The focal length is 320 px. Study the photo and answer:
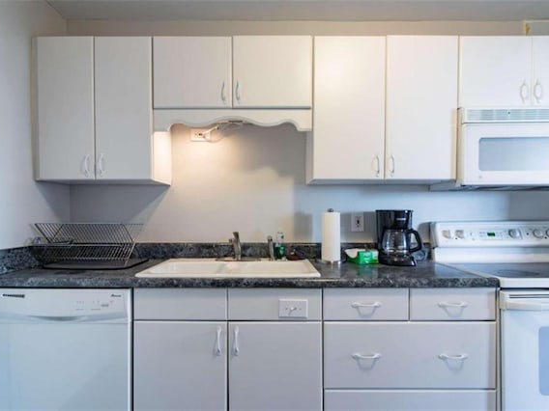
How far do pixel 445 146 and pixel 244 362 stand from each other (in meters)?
1.48

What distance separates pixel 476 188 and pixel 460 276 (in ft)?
2.35

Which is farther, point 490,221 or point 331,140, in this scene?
point 490,221

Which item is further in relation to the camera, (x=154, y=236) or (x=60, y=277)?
(x=154, y=236)

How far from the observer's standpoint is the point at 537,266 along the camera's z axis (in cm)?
182

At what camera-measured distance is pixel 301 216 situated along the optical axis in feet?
6.68

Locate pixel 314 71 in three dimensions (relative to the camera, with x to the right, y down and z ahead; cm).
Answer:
(21, -70, 169)

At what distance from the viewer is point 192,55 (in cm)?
167

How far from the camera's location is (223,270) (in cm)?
178

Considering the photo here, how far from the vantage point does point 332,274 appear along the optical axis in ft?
5.08

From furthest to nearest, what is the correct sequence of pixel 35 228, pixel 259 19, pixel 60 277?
pixel 259 19 → pixel 35 228 → pixel 60 277

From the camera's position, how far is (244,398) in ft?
4.69

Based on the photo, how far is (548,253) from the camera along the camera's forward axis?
1.99 meters

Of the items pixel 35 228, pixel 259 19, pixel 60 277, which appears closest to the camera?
pixel 60 277

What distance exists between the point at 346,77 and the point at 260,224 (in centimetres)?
97

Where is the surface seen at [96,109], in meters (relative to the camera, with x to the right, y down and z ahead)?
(-0.94, -0.50, 1.65)

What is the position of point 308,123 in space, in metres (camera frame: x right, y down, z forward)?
(0.18, -0.43, 1.72)

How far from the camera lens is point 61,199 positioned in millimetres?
1898

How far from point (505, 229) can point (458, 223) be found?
28cm

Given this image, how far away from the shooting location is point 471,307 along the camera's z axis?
1.47 metres

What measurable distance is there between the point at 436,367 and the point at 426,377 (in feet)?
0.21

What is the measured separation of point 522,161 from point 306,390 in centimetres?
159

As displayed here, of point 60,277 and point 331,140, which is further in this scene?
point 331,140
